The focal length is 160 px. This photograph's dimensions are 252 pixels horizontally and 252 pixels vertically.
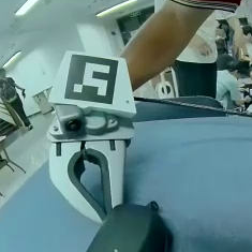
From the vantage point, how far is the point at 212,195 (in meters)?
0.180

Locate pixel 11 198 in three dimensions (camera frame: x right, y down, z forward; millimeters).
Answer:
(-278, 154, 313)

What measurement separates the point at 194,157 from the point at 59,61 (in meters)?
5.732

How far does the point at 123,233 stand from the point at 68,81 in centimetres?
15.5

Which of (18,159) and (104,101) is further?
(18,159)

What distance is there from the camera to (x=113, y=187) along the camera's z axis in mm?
169

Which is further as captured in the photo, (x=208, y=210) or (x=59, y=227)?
(x=59, y=227)

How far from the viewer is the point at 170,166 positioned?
258 mm

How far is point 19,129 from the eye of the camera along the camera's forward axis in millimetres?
5409

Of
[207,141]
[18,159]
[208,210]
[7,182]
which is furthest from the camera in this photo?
[18,159]

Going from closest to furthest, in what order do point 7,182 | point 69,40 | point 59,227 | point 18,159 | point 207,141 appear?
point 59,227, point 207,141, point 7,182, point 18,159, point 69,40

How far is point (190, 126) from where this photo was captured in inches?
14.08

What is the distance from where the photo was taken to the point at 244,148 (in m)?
0.243

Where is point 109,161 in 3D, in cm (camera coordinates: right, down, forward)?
(-1.8, 3.9, 18.1)

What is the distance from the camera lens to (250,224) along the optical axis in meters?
0.127

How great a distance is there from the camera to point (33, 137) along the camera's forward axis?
4.133m

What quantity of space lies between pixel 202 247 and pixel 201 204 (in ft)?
0.192

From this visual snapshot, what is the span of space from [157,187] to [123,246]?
0.471 ft

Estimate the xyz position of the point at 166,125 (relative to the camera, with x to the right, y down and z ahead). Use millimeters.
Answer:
(98, -5, 397)

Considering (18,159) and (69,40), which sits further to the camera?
(69,40)

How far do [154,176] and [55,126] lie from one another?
0.164 meters

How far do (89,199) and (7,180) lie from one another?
125.10 inches

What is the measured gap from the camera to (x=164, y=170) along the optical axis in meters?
0.253
